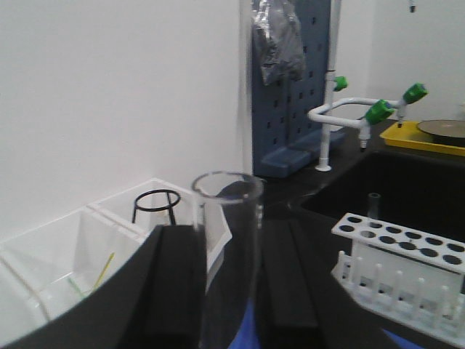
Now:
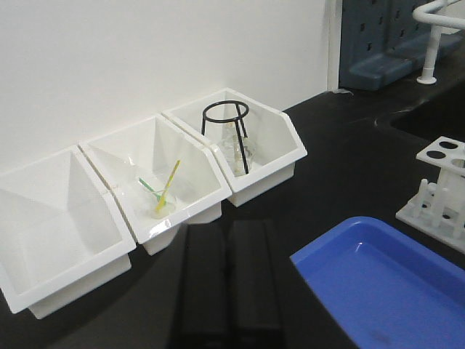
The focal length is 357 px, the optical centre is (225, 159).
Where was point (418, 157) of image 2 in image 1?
[332, 231]
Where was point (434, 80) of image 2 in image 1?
[329, 168]
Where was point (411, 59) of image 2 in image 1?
[309, 151]
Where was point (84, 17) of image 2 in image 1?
[13, 113]
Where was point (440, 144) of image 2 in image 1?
[348, 219]
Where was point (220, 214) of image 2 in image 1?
hidden
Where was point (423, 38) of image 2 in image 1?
[316, 134]
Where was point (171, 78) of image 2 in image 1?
[99, 170]
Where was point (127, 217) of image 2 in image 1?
hidden
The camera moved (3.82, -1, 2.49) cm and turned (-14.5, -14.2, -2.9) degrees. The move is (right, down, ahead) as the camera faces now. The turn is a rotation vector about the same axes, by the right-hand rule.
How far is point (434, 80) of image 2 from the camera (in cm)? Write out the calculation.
In image 1: (329, 168)
Lens distortion: small
Corrected for the turn = (329, 168) rotated by (14.5, 14.2, 2.9) degrees = (441, 80)
Parallax in x = 441 − 434 = 7 px, too small to triangulate
Depth ≈ 89.9 cm
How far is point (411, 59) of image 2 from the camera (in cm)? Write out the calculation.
In image 1: (309, 151)
Lens distortion: small
Corrected for the turn = (309, 151) rotated by (14.5, 14.2, 2.9) degrees = (419, 60)
Parallax in x = 419 − 411 = 8 px, too small to triangulate
Depth ≈ 91.5 cm
